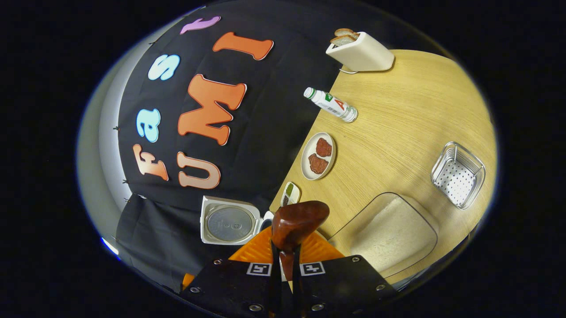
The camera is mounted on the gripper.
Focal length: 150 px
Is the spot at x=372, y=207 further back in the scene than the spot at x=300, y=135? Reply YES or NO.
NO
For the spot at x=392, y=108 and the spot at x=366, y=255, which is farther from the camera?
The spot at x=392, y=108 is farther.
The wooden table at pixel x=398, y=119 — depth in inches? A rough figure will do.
The wooden table at pixel x=398, y=119 sits about 10 inches away.
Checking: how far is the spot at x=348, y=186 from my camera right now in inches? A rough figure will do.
Depth: 15 inches.
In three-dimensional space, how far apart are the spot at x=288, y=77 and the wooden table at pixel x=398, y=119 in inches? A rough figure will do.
They're about 22 inches apart.
